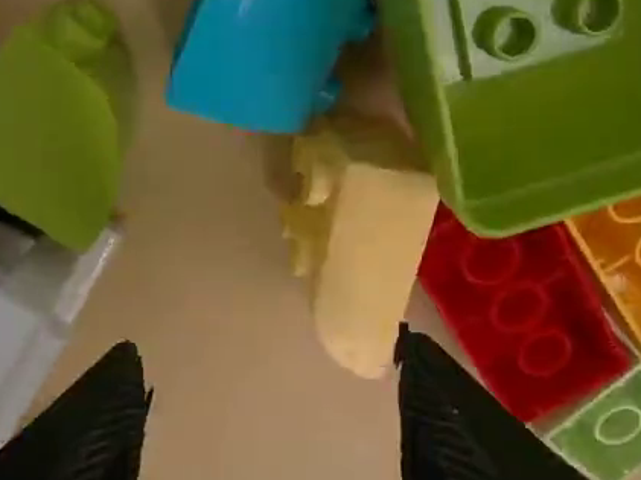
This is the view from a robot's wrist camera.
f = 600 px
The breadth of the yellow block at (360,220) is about 2.8 cm.
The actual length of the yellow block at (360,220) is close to 4.4 cm.
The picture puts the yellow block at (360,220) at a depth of 11.2 cm.
